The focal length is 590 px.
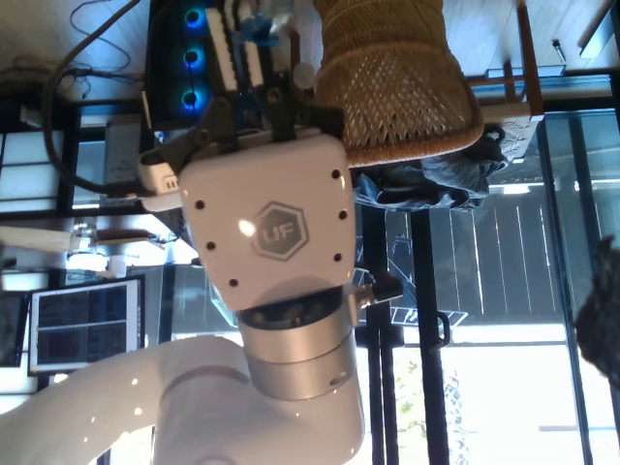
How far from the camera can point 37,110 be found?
2.448 metres

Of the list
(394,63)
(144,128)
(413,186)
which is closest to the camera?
(394,63)

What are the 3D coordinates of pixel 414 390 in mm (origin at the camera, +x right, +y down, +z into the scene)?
(480, 697, 2669)

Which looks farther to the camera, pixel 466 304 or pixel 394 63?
pixel 466 304

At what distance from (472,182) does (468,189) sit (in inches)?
1.06

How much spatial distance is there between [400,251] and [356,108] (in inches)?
54.23

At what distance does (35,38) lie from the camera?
6.871 ft

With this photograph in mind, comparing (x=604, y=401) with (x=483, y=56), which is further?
(x=604, y=401)

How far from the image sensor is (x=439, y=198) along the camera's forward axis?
2089 mm

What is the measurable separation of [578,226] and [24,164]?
2436mm

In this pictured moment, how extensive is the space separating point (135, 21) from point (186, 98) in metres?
0.539

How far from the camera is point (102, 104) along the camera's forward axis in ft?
8.355

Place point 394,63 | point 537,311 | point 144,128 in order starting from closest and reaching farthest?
point 394,63 → point 144,128 → point 537,311

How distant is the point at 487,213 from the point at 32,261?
207.4 cm

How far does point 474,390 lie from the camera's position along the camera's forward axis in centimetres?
287.4

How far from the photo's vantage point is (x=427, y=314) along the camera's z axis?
2564 millimetres

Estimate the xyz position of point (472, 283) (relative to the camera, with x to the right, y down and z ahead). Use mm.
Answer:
(819, 234, 2941)

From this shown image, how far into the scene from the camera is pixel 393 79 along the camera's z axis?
4.953ft

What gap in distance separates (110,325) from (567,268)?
6.527 ft

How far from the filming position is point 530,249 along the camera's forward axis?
2.899 m

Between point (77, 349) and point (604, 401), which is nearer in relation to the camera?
point (77, 349)

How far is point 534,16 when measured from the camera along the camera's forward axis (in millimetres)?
2011

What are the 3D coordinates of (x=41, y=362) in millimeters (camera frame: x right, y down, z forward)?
(-968, 459, 2162)
